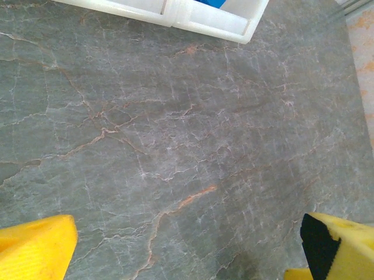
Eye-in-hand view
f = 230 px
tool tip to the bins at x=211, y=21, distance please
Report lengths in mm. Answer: ~235 millimetres
